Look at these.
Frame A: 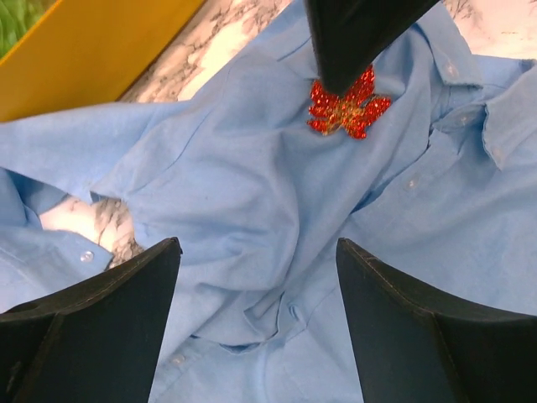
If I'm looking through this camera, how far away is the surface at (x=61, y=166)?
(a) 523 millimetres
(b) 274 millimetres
(b) 274 millimetres
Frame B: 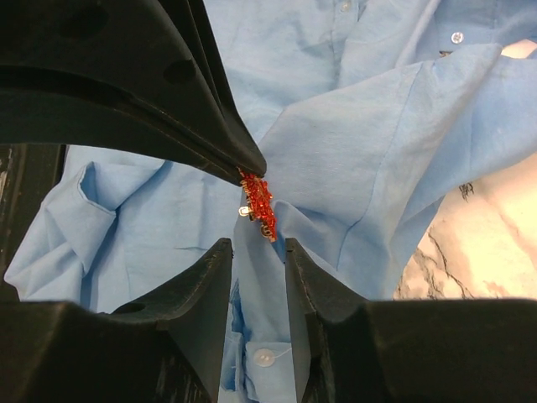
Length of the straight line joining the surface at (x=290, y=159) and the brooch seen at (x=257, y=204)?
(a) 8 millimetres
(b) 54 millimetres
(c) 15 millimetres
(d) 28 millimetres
(b) 54 millimetres
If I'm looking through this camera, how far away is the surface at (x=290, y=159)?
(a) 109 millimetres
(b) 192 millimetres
(b) 192 millimetres
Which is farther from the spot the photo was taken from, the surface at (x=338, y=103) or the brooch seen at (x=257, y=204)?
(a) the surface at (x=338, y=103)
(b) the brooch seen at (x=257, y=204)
(a) the surface at (x=338, y=103)
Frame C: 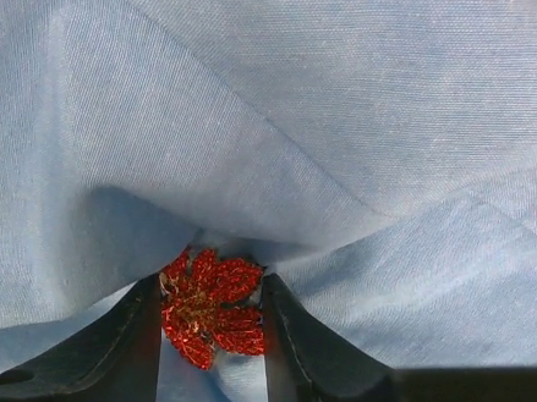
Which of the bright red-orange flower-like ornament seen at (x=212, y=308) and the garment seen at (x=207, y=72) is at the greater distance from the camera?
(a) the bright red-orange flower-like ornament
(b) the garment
(a) the bright red-orange flower-like ornament
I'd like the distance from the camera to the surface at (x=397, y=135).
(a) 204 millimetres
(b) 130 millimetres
(b) 130 millimetres
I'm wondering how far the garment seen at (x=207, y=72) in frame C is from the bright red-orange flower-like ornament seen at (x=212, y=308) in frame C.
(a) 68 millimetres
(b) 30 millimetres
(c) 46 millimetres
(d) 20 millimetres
(a) 68 millimetres
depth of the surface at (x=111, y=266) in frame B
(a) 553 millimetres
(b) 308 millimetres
(b) 308 millimetres
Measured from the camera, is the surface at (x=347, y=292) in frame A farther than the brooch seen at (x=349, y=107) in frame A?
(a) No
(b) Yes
(a) No
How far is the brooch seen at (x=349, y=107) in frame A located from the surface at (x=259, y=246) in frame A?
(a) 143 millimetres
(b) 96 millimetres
(b) 96 millimetres
